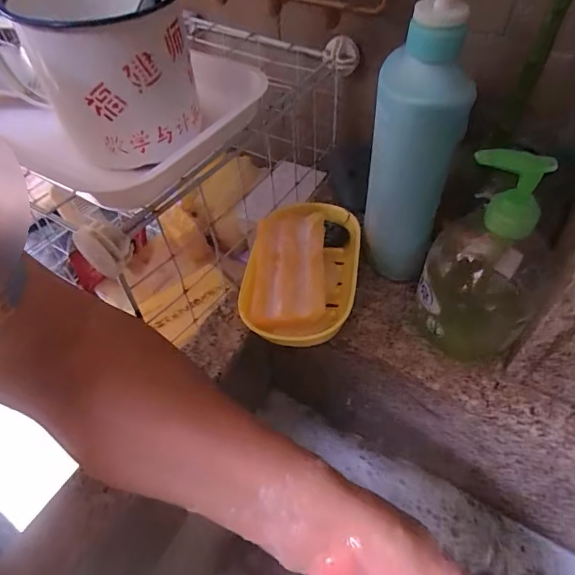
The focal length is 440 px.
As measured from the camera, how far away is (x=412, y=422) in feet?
1.46

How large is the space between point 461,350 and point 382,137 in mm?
180

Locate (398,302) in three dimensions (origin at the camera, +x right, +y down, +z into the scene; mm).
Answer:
(100, 13, 392)

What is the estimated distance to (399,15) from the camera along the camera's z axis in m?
0.40

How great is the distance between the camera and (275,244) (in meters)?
0.38

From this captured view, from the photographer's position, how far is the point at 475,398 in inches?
13.08

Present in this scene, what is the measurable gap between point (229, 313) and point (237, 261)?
17.6 centimetres

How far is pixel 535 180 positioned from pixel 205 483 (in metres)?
0.27

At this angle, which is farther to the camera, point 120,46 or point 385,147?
point 385,147

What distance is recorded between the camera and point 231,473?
0.893 ft

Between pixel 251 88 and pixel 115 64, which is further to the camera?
pixel 251 88

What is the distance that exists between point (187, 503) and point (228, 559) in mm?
233

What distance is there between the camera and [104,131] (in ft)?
0.94

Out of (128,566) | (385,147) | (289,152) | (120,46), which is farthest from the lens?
(289,152)

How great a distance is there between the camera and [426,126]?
295mm

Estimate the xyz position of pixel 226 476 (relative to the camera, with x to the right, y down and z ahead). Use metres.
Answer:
(-0.037, 0.115, 0.272)

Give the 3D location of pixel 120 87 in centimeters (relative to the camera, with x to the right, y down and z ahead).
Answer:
(-10.1, -12.2, 26.8)

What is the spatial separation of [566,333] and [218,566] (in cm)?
39.7

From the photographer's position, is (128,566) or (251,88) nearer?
(251,88)

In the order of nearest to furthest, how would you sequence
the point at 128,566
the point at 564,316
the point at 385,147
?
1. the point at 564,316
2. the point at 385,147
3. the point at 128,566

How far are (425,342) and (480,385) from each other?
2.08 inches

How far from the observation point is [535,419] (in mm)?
322

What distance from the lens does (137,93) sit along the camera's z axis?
0.27 m
